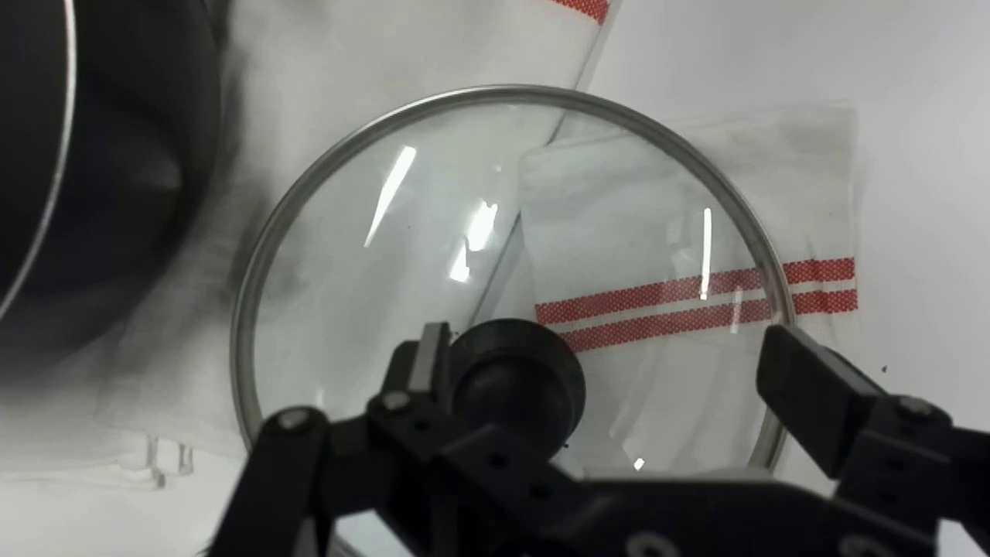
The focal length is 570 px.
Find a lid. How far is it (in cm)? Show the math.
Location: (513, 202)
Endpoints: (256, 247), (789, 307)
Span in pixels = sqrt((789 - 256)**2 + (307 - 247)**2) = 536 px
True span ~ 24.0 cm
Depth = focal length * true span / span in pixels = 570 * 24.0 / 536 = 25.5 cm
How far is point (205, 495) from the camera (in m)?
0.272
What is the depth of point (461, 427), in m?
0.107
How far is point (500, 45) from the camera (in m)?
0.241
